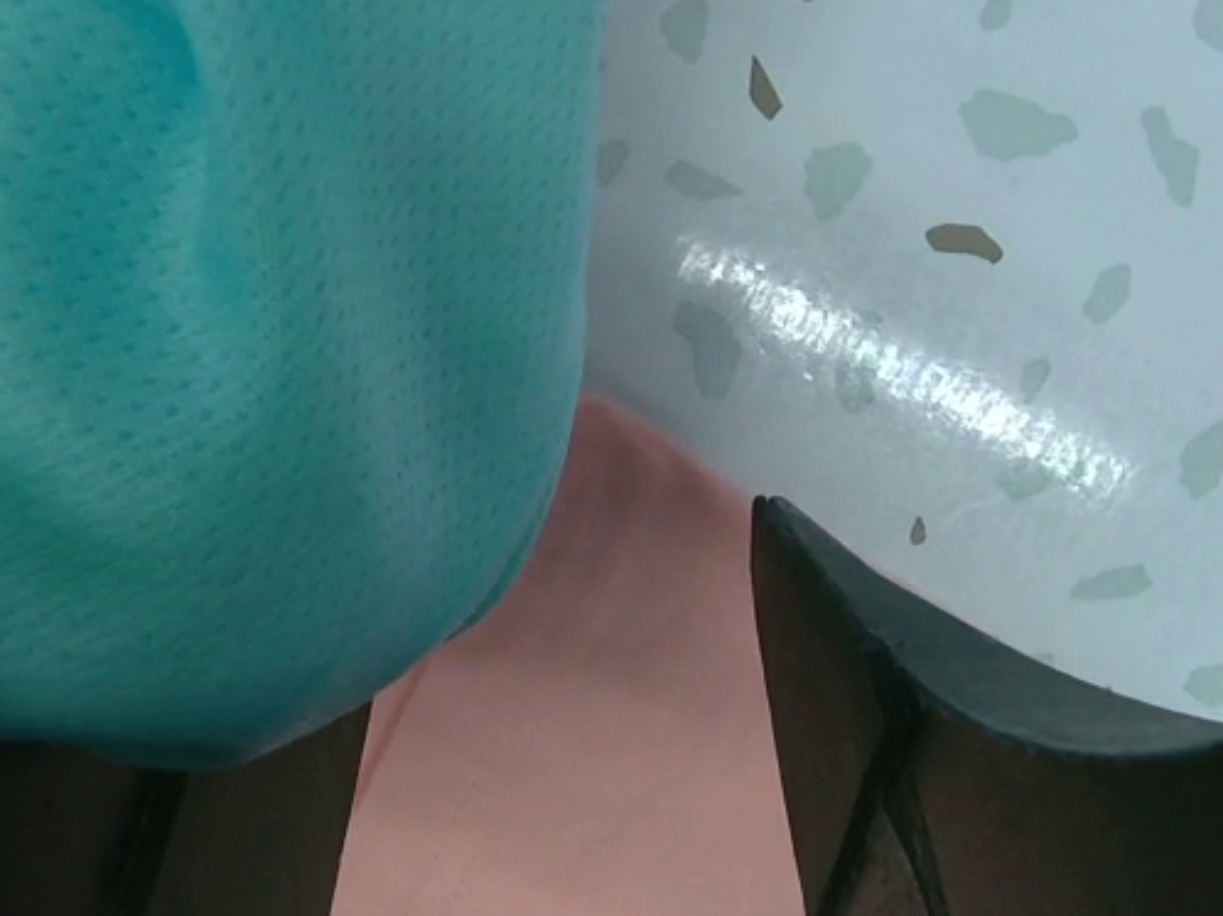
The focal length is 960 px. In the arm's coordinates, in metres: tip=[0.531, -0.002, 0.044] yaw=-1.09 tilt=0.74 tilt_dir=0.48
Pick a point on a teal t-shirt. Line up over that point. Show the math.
Teal t-shirt: pixel (165, 254)
Going straight down, the gripper lands at: (575, 475)
Offset right in the image ≈ -0.025 m
Offset up in the image ≈ 0.039 m
Image right, in the arm's axes = (cos(yaw), sin(yaw)) = (cos(-1.09), sin(-1.09)) = (0.462, -0.887)
Image up, in the arm's axes = (-sin(yaw), cos(yaw)) = (0.887, 0.462)
Move = offset right × image right + offset up × image up = -0.025 × (0.462, -0.887) + 0.039 × (0.887, 0.462) = (0.023, 0.040) m
New position = tip + move = (0.531, -0.002) + (0.023, 0.040) = (0.554, 0.038) m
Length of the move = √(0.023² + 0.040²) = 0.046 m
Lined up before the move (within 0.02 m)? 0.046 ≥ 0.02, so no
